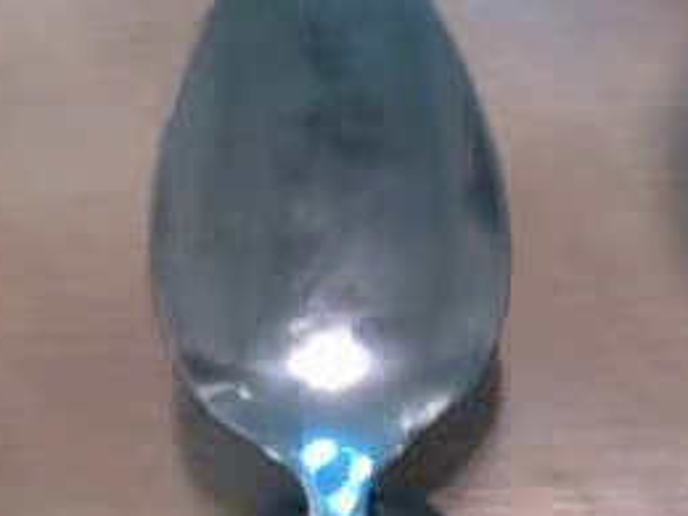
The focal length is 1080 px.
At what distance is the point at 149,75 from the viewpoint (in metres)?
0.161

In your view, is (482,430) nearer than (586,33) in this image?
Yes

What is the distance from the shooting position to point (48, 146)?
0.500 ft

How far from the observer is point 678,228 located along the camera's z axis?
129 millimetres

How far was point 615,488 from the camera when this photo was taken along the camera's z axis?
11.0 cm

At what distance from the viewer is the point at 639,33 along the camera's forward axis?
149 millimetres

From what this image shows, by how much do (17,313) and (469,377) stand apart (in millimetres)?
58

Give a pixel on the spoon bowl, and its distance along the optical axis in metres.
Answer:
(337,194), 0.117 metres

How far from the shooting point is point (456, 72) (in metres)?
0.127

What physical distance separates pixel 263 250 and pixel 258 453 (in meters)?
0.022

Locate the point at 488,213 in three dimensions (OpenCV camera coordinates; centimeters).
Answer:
(1.5, -0.5, 11.8)

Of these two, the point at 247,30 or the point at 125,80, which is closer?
the point at 247,30

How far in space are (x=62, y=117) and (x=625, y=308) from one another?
84mm

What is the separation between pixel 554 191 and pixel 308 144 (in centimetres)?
3.2

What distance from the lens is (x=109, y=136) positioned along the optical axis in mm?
153

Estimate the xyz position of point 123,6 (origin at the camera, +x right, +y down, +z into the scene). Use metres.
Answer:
(-0.035, -0.040, 0.174)

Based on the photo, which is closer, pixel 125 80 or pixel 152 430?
pixel 152 430

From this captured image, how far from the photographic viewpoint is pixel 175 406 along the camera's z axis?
0.120m
